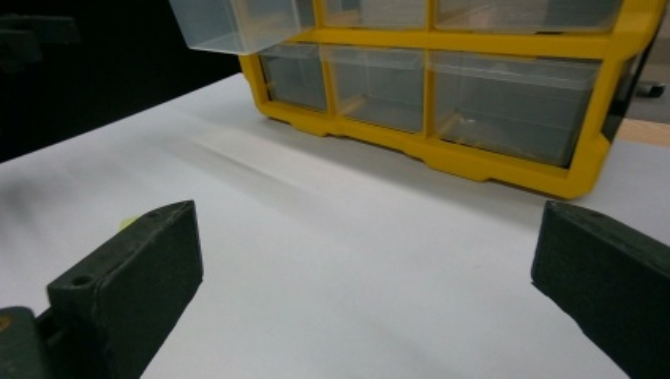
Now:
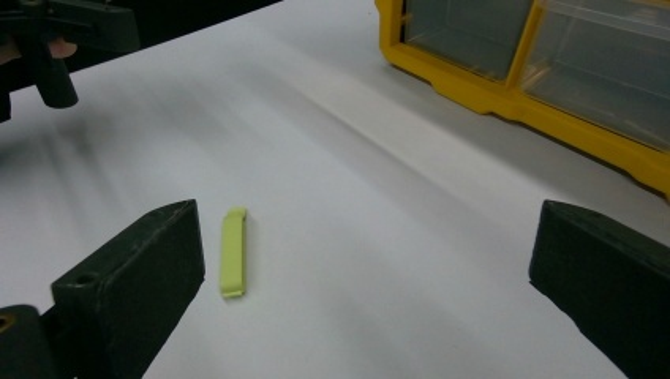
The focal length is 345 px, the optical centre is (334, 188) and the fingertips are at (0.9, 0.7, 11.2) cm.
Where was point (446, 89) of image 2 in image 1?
[300, 125]
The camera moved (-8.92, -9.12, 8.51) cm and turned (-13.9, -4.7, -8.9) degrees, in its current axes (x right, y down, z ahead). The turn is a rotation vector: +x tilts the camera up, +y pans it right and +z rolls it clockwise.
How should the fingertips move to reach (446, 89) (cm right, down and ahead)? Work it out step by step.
Match in image 1: (300, 125)
Lens distortion: small
With the camera's turn undone = (300, 125) rotated by (13.9, 4.7, 8.9) degrees = (345, 31)
Shift in x = 345 − 446 = -101 px
Pixels from centre = 345 − 334 = 11 px
Depth = (focal length × move right − pixels from centre × move ahead) ÷ shift = (345 × (-8.92) − 11 × 8.51) ÷ (-101) = (-3077.4 − 93.61) ÷ (-101) = -3171.01 ÷ (-101) = 31.4 cm
Right of the camera = (x − centre x) × depth ÷ focal length = (446 − 334) × 31.4 ÷ 345 = 10.2 cm
Down from the camera = (y − centre y) × depth ÷ focal length = (89 − 188) × 31.4 ÷ 345 = -9.0 cm
Offset = (right, down, depth) − fingertips = (10.2, -9.0, 31.4) − (0.9, 0.7, 11.2) = (9.3, -9.7, 20.2) cm
Between the fingers? no
